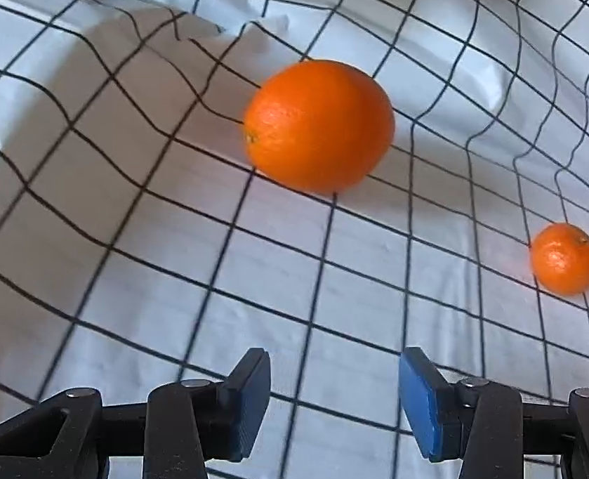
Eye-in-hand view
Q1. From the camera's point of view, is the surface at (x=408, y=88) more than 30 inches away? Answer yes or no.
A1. No

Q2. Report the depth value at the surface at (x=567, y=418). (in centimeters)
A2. Roughly 8.4 centimeters from the viewpoint.

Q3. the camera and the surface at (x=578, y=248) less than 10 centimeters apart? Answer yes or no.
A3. No

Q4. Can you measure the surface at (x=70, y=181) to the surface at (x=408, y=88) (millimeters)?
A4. Just about 234 millimeters.

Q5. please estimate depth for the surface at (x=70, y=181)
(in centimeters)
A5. Roughly 21.9 centimeters from the viewpoint.

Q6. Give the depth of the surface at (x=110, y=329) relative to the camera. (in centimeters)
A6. Roughly 19.9 centimeters from the viewpoint.

